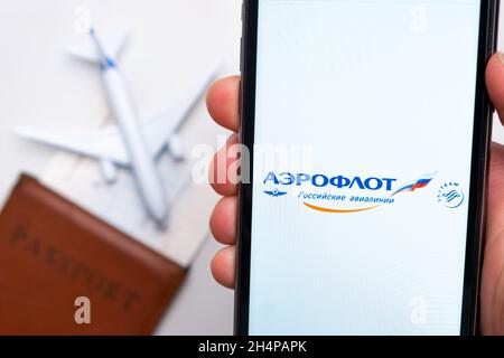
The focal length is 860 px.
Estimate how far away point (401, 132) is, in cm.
39.5
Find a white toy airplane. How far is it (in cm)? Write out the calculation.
Pixel: (127, 132)
Edge pixels: (77, 49), (165, 226)
Apparent size = √((165 − 77)² + (226 − 49)²) = 198 px
Actual size ≈ 11.0 cm
Distance from the camera = focal length × actual size ÷ apparent size = 860 × 11.0 ÷ 198 = 47.8 cm
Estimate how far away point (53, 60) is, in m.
0.49
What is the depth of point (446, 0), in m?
0.39
